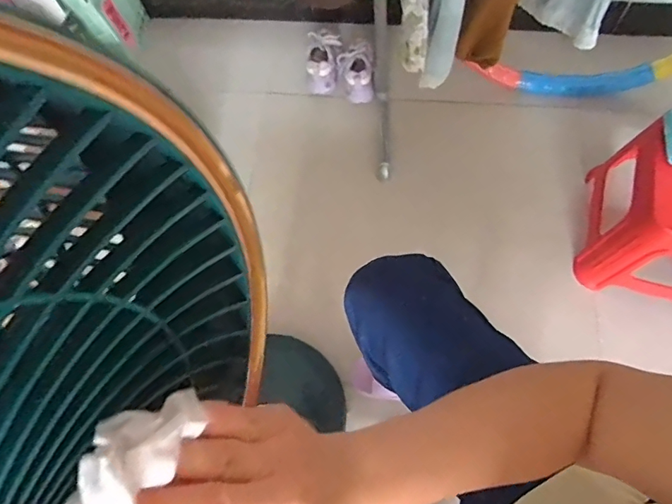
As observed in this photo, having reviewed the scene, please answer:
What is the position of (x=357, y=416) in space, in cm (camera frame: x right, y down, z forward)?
(4.4, 32.8, 93.2)

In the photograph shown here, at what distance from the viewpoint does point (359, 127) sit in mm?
1349

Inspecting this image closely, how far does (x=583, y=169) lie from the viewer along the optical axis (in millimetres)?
1112

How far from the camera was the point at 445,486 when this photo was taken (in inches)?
11.77

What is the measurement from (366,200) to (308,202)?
0.184 meters

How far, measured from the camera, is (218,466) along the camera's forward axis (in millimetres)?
181

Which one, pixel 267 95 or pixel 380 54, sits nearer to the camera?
pixel 380 54

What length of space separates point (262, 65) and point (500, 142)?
676 mm

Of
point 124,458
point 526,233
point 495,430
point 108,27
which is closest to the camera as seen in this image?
point 124,458

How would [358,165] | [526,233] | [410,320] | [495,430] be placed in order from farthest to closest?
[358,165] → [526,233] → [410,320] → [495,430]

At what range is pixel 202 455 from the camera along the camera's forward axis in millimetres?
177

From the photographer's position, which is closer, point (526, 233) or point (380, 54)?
point (380, 54)

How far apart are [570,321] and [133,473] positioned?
1.270 meters

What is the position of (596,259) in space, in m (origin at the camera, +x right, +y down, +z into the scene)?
(0.525, 0.015, 0.900)

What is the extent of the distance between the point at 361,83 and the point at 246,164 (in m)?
0.475

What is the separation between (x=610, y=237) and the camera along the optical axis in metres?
0.874

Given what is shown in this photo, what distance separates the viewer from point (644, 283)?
34.28 inches

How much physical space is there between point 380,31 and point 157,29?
67.2cm

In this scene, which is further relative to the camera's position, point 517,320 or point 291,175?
point 291,175

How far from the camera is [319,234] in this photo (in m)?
1.527

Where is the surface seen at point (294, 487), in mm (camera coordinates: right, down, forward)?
(-18, 104, 210)

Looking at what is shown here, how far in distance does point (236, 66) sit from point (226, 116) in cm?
14.3

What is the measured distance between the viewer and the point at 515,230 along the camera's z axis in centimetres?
128.0
